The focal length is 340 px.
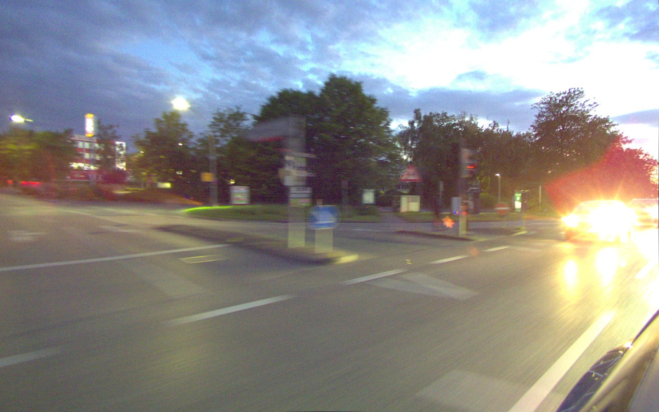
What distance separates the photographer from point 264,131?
426 inches

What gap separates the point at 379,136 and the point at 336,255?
25.0m

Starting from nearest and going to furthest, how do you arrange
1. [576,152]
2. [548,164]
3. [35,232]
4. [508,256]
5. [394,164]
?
[508,256]
[35,232]
[394,164]
[576,152]
[548,164]

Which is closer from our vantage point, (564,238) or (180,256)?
(180,256)

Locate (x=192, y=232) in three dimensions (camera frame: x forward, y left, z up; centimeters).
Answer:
(1354, 526, -118)

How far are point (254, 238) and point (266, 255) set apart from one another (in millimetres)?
2675

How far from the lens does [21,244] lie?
37.2ft

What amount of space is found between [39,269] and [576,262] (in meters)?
12.3

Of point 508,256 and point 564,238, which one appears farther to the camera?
point 564,238

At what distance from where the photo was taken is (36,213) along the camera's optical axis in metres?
23.2

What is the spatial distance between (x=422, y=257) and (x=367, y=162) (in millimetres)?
29916

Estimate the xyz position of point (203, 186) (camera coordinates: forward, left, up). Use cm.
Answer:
(4372, 1563, 191)

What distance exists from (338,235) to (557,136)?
4988 centimetres

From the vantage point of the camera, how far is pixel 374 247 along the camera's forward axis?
432 inches

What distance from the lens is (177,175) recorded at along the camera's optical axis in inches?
1671

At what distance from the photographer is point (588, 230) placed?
12.4 meters

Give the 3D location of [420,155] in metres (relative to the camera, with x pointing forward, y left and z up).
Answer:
(54.03, -15.13, 7.20)

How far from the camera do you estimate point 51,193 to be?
4146 centimetres

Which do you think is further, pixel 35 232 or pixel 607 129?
pixel 607 129

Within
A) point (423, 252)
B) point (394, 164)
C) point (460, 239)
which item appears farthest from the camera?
point (394, 164)

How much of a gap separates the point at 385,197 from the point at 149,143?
32616mm

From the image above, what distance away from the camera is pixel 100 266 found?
785 cm

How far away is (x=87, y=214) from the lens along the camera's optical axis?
943 inches
